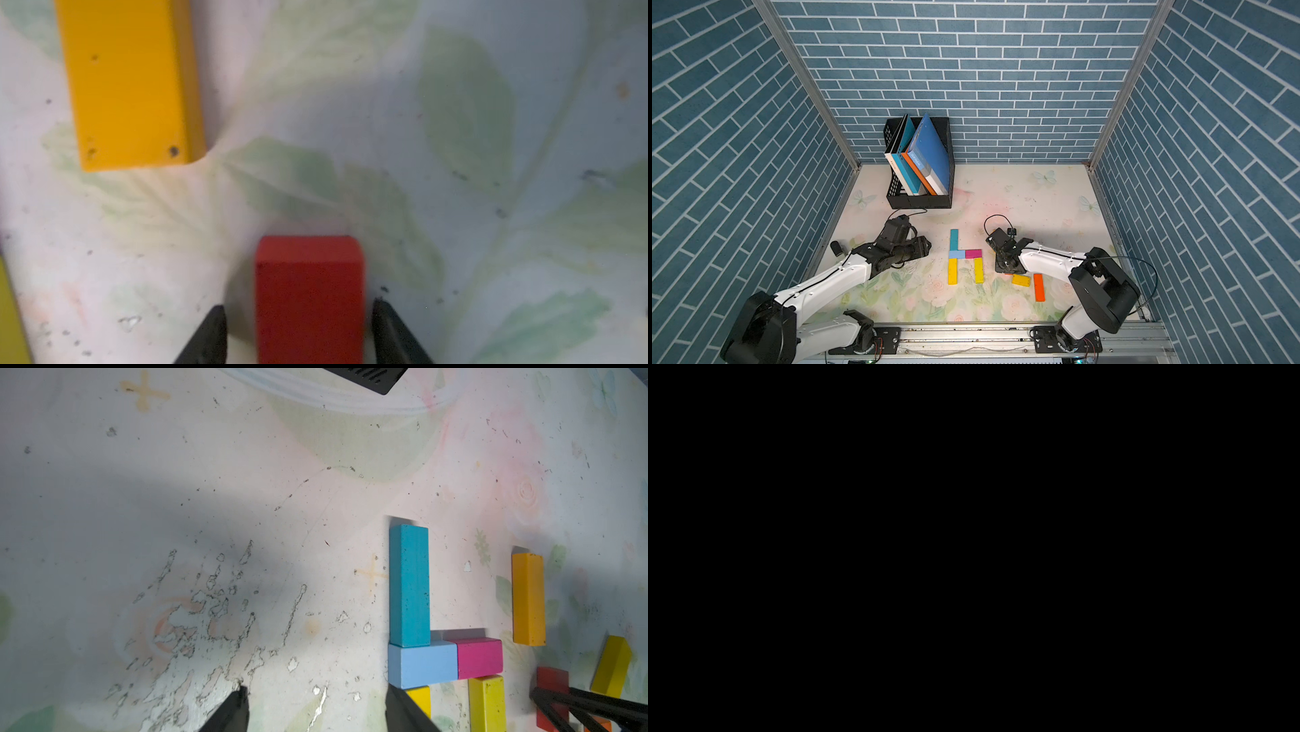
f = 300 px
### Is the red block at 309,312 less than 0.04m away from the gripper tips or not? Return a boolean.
true

